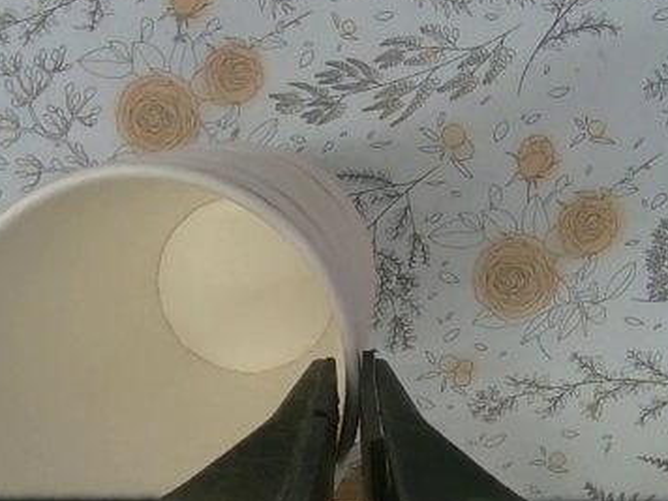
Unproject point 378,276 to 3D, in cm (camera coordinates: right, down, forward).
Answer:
(2.1, 1.3, 34.7)

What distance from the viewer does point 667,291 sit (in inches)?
13.29

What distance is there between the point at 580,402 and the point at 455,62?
6.70 inches

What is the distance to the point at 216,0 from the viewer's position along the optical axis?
1.107 feet

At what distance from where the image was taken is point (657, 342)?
0.341 m

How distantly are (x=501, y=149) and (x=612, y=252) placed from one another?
70 millimetres

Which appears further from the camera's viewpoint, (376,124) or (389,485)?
(376,124)

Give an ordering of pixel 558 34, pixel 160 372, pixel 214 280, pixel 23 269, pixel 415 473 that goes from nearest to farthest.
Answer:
1. pixel 415 473
2. pixel 23 269
3. pixel 160 372
4. pixel 214 280
5. pixel 558 34

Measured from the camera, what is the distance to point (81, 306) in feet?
0.618

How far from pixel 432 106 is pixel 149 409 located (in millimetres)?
197

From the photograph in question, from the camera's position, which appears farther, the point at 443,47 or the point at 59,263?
the point at 443,47

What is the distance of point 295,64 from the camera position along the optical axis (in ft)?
1.109

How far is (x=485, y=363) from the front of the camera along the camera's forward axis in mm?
349

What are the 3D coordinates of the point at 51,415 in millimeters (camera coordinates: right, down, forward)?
(-65, 38, 171)

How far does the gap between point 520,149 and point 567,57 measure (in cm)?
4.5

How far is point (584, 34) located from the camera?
0.326 meters

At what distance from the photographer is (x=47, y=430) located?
168 millimetres

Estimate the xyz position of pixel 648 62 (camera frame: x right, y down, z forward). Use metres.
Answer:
(0.139, -0.083, 0.325)

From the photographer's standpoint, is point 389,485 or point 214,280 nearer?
point 389,485

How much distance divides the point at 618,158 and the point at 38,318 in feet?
0.854

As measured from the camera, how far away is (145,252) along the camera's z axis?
22.2cm

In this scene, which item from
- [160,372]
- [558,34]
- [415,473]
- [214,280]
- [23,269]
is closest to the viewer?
[415,473]

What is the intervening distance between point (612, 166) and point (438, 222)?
3.26 inches
